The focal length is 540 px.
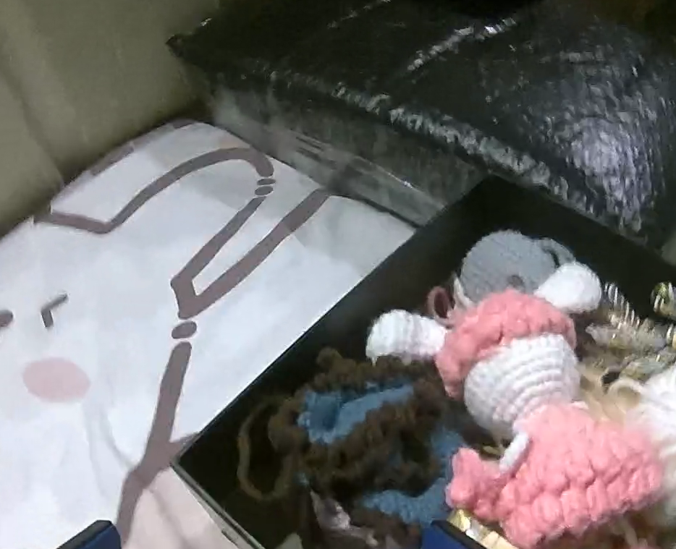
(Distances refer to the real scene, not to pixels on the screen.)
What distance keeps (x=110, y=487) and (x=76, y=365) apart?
7.1cm

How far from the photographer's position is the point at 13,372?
0.246m

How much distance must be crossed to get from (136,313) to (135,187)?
0.365ft

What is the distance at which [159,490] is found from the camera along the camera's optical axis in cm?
20.7

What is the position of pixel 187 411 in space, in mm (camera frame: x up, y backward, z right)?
(-61, -233, -68)

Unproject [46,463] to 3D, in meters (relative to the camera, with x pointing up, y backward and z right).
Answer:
(-0.083, -0.213, -0.136)

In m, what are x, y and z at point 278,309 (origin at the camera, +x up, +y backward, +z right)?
(-0.018, -0.271, -0.030)

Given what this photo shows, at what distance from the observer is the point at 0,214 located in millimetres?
346

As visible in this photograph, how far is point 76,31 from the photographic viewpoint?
12.67 inches

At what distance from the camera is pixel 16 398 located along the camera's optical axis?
0.772 ft

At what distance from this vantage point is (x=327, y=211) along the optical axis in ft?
1.055

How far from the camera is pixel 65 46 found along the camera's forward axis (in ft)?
1.059

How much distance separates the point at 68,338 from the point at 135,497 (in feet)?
0.332

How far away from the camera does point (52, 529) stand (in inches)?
7.55

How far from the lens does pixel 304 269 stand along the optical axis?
29.0 cm
